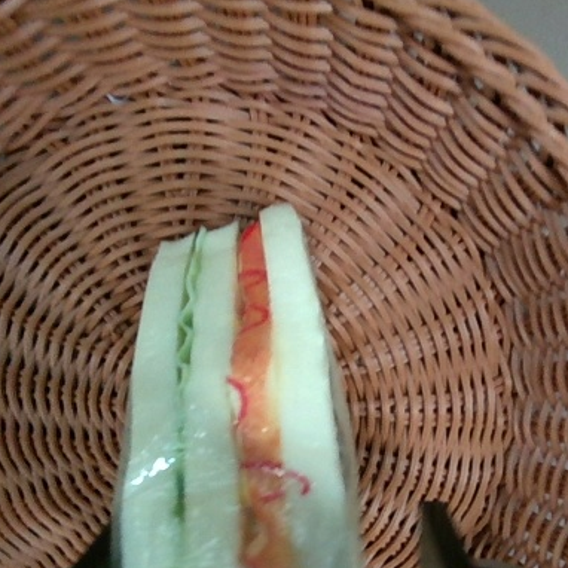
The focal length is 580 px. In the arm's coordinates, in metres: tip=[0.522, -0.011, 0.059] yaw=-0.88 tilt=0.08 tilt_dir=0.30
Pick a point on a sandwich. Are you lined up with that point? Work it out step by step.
Sandwich: at (246, 463)
Where the gripper would land: (318, 519)
Offset right in the picture ≈ -0.014 m
Offset up in the picture ≈ 0.027 m
Picture right, in the arm's axes = (cos(yaw), sin(yaw)) = (cos(-0.88), sin(-0.88)) = (0.637, -0.771)
Picture up, in the arm's axes = (-sin(yaw), cos(yaw)) = (0.771, 0.637)
Move = offset right × picture right + offset up × picture up = -0.014 × (0.637, -0.771) + 0.027 × (0.771, 0.637) = (0.012, 0.028) m
New position = tip + move = (0.522, -0.011) + (0.012, 0.028) = (0.534, 0.017) m
Length of the move = √(0.012² + 0.028²) = 0.030 m
Lined up (within 0.02 m)? 0.030 ≥ 0.02, so no
